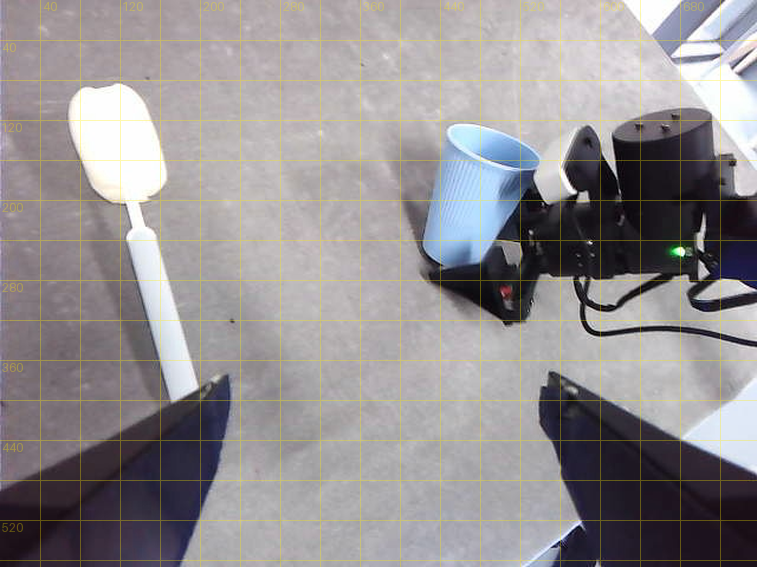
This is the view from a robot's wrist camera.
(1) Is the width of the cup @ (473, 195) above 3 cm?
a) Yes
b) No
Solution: a)
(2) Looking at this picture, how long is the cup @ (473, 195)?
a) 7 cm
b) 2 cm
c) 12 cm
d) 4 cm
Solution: c)
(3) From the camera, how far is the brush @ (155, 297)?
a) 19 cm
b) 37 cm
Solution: b)
